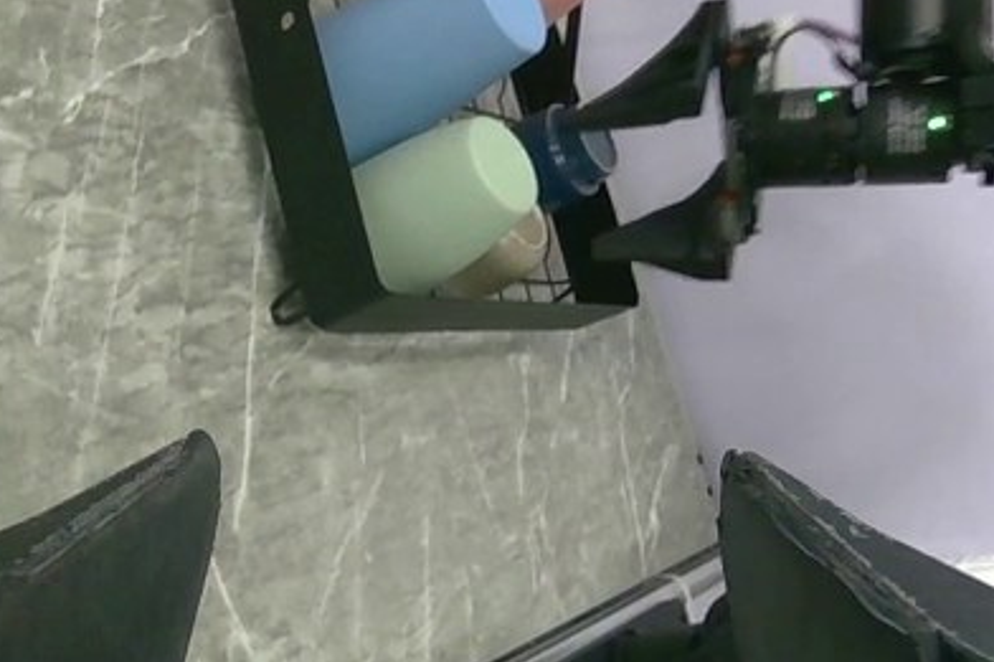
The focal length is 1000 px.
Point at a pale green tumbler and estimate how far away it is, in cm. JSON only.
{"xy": [439, 196], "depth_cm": 47.6}
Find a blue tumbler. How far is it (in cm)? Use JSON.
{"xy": [417, 49], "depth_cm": 49.2}
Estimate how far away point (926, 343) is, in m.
0.821
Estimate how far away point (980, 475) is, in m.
0.806
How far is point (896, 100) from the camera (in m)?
0.530
